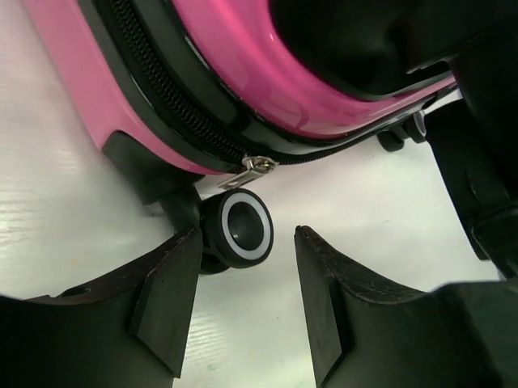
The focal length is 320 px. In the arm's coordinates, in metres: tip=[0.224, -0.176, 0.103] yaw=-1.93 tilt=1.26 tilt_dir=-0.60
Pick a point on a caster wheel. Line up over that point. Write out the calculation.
Caster wheel: pixel (391, 141)
Where the gripper would land: (165, 258)
Offset right in the picture ~ 0.308 m
Offset up in the picture ~ 0.181 m
Picture right, in the arm's axes = (cos(yaw), sin(yaw)) = (cos(-1.93), sin(-1.93)) = (-0.352, -0.936)
Picture up, in the arm's axes = (-sin(yaw), cos(yaw)) = (0.936, -0.352)
Move = offset right * picture right + offset up * picture up = 0.308 * (-0.352, -0.936) + 0.181 * (0.936, -0.352) = (0.061, -0.352) m
Target = tip + move = (0.224, -0.176) + (0.061, -0.352) = (0.285, -0.528) m
Distance to move = sqrt(0.061**2 + (-0.352)**2) = 0.357 m
Lined up already (within 0.02 m)? 0.357 >= 0.02, so no
